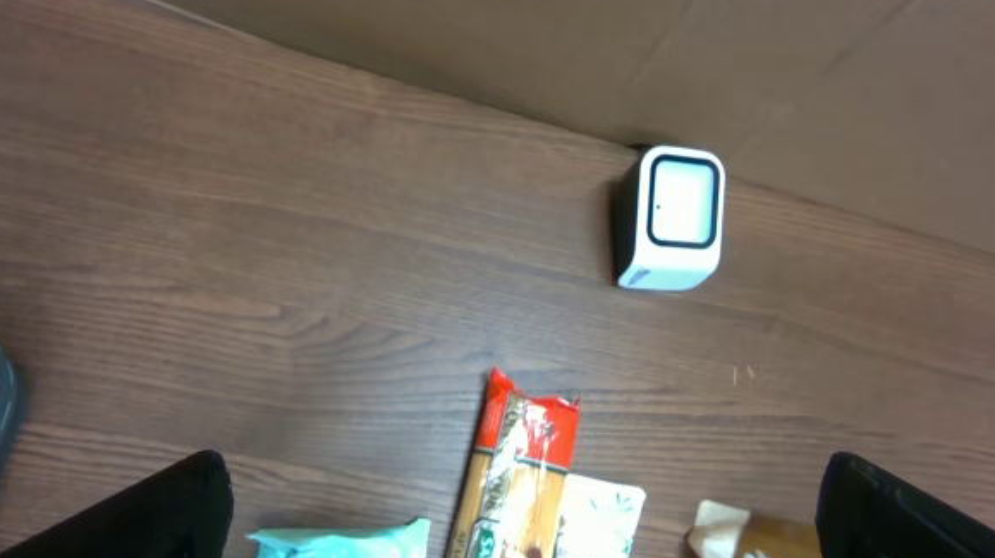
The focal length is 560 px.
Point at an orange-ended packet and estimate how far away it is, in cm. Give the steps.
Location: (507, 515)
Edge pixels: (466, 480), (560, 503)
Size in pixels = √((560 − 466)² + (503 − 480)²) = 97 px
True size ≈ 8.0 cm
Depth = focal length × true size ÷ size in pixels = 560 × 8.0 ÷ 97 = 46.2 cm
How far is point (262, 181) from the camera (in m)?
0.504
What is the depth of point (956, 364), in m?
0.651
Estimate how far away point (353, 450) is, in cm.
45.8
